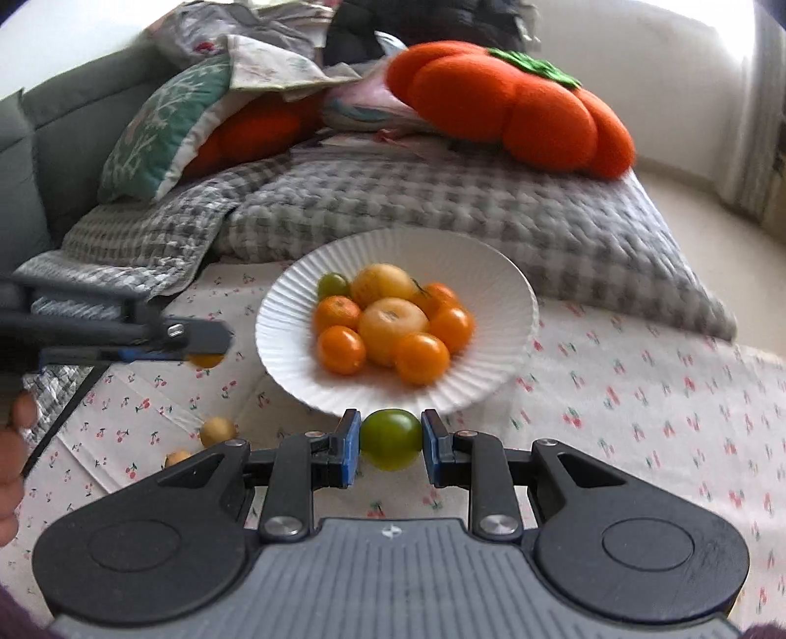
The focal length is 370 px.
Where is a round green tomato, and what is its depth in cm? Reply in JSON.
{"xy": [390, 438], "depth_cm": 12.9}
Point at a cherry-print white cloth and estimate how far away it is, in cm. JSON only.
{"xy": [638, 422], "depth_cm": 22.0}
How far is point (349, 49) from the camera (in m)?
0.823
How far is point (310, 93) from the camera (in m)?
0.487
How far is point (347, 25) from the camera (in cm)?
81.0
